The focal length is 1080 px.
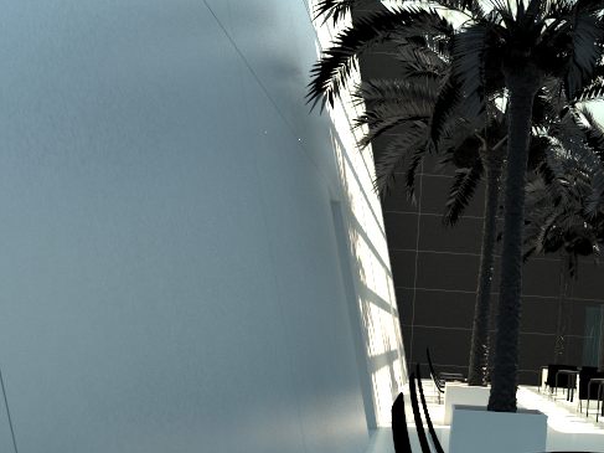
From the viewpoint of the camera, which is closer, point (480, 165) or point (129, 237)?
point (129, 237)

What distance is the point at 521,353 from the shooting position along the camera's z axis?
35.7m

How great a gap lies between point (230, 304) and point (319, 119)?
357 inches

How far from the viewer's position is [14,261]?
2843 millimetres

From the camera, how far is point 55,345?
2988 mm

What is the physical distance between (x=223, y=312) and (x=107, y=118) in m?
1.64

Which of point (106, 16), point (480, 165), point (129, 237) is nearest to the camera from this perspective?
point (129, 237)

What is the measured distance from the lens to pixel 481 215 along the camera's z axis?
3633 cm

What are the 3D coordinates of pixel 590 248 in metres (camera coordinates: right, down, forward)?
(8.61, 0.56, 32.34)

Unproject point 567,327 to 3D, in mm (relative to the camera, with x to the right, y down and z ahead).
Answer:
(8787, 3179, 35606)

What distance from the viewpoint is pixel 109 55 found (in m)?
4.27

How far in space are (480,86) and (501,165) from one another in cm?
754

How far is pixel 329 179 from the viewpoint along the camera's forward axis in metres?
14.5

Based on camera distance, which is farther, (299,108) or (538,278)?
(538,278)

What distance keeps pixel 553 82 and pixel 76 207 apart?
10.8 metres

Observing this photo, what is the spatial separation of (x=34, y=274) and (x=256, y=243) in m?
4.05

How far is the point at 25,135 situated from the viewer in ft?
10.3

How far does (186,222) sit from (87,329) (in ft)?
5.77

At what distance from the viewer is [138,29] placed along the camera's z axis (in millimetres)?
4848

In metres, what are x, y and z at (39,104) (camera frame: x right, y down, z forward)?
(-0.73, -0.32, 3.33)

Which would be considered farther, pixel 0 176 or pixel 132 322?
pixel 132 322

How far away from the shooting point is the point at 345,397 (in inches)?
443

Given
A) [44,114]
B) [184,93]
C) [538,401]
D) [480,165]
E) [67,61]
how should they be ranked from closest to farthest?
[44,114] → [67,61] → [184,93] → [480,165] → [538,401]
